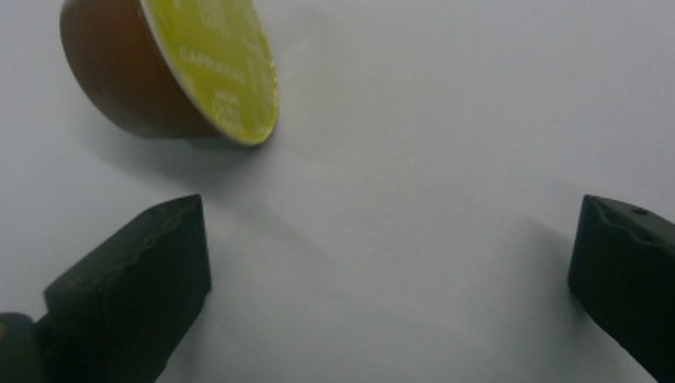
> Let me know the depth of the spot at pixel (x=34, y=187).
11.1 centimetres
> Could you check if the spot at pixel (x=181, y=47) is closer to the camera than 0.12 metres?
Yes
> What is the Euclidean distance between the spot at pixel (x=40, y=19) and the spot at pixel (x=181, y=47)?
9.0 centimetres
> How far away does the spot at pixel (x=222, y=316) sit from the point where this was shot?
9.8 centimetres
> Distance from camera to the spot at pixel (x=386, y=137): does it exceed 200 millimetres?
No
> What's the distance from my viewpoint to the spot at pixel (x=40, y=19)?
13.3 centimetres
